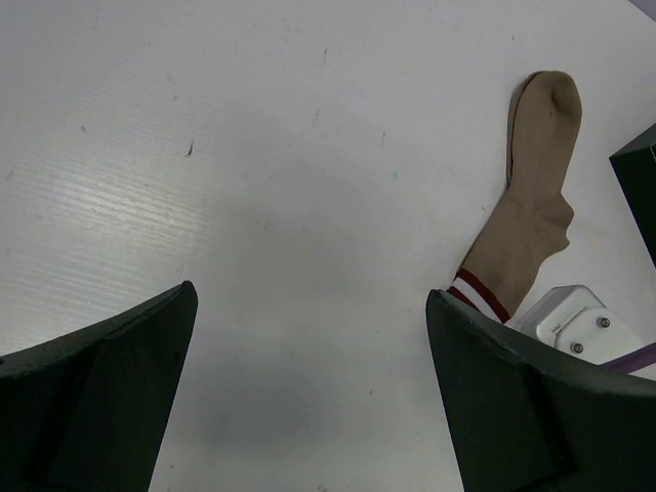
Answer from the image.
Suppose a grasp at the current spot misses the striped cuff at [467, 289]. Seen from the camera, which side of the empty grasp is the striped cuff on, left or right?
Right
To line up the gripper with the striped cuff, which way, left or right, should the gripper be moved in the camera's view?
Right
Should the camera swing right or left to carry the sock at [525, 230] away from the centre of the view?
Left
